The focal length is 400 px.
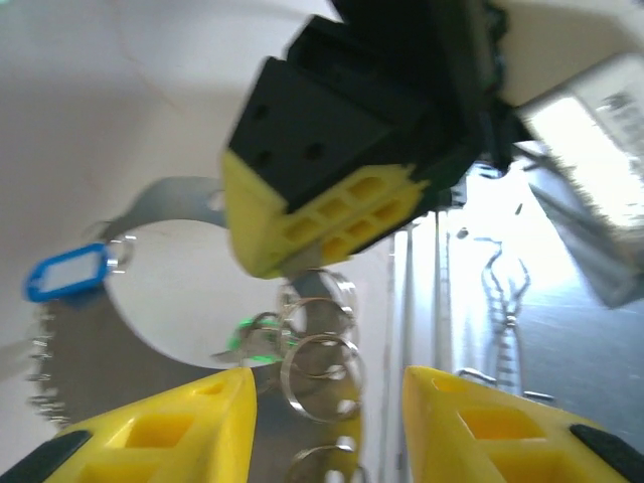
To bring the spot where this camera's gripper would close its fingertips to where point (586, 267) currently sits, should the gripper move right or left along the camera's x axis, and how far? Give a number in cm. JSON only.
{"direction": "right", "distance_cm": 5.5}

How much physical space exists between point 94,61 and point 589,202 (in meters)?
0.417

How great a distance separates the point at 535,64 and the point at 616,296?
0.171ft

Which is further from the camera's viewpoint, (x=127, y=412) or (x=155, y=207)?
(x=155, y=207)

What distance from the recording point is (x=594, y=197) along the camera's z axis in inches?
2.58

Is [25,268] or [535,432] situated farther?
[25,268]

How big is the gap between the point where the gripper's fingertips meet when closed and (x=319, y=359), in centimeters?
1.5

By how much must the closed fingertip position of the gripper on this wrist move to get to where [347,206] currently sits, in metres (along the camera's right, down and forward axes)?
(0.006, -0.045, 0.025)

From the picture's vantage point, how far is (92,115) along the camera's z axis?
0.333m

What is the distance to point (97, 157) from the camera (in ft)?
1.042

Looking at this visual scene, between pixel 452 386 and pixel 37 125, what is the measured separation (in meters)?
0.367

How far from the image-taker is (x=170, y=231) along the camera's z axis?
0.308 m

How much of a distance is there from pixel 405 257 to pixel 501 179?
181 millimetres

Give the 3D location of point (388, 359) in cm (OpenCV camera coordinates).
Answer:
(5.3, 9.5, 31.7)

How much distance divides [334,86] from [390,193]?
36 millimetres

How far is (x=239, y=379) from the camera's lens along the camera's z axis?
0.084m

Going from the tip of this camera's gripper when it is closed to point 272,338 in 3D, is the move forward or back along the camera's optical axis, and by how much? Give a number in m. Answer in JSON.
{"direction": "forward", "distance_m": 0.023}

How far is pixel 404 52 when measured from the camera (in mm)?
100

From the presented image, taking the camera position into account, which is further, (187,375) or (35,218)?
(35,218)

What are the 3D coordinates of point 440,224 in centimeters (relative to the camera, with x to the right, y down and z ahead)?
(11.8, -1.6, 39.7)

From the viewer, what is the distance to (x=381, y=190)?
117 millimetres

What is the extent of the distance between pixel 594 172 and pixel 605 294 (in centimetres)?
3.1

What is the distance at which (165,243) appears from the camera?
0.996ft

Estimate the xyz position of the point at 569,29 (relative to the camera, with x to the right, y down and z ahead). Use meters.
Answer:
(0.050, -0.043, 0.080)

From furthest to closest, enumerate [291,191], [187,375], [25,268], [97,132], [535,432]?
1. [97,132]
2. [25,268]
3. [187,375]
4. [291,191]
5. [535,432]

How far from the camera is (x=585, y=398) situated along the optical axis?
0.359m

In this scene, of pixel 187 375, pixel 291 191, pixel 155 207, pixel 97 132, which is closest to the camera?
pixel 291 191
